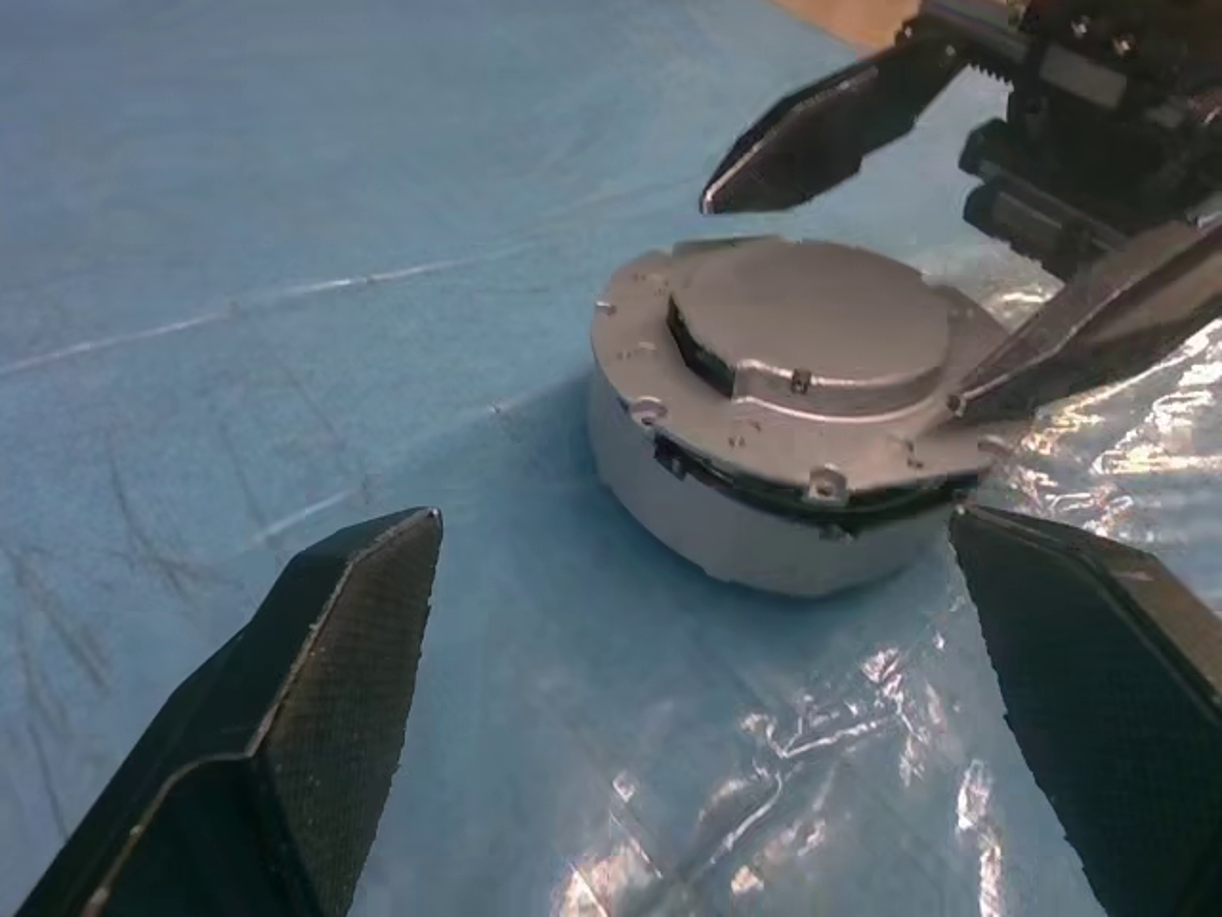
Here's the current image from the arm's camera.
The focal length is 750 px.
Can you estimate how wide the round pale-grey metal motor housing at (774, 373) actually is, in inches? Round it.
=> 3 inches
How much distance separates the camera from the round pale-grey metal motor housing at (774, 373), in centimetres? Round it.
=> 14 centimetres
